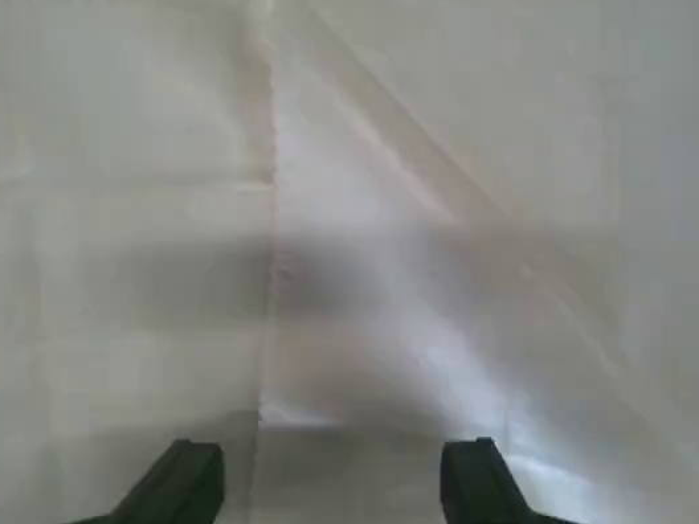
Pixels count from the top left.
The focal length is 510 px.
The distance between the camera and the surface at (x=328, y=162) comes out to 17.7 cm.
The photo places the surface at (x=101, y=221) at a depth of 17.7 cm.
From the viewpoint of this photo, the surface at (x=368, y=357) is 18.4 cm away.
